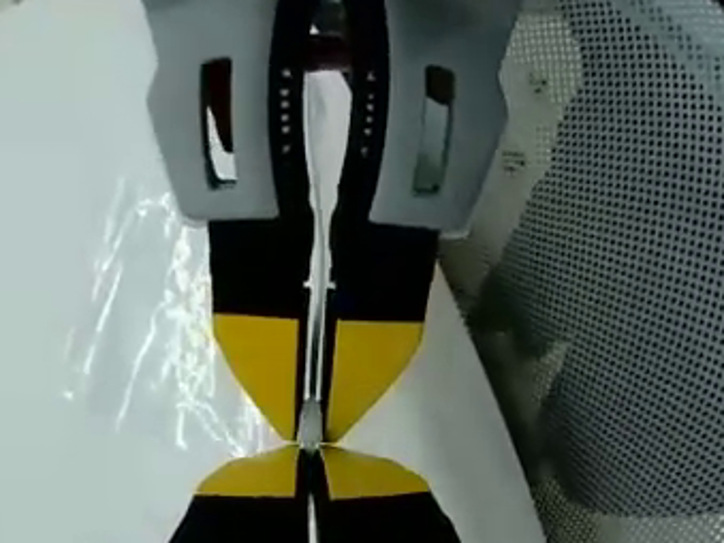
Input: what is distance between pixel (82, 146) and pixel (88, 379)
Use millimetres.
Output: Roughly 200 mm
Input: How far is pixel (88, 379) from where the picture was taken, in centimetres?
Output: Roughly 23.1 cm
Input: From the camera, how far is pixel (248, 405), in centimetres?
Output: Roughly 22.3 cm
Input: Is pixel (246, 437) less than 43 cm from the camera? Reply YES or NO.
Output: YES
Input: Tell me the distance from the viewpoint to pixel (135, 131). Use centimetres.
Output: Roughly 31.1 cm
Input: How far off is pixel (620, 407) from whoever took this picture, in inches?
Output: Roughly 7.2 in
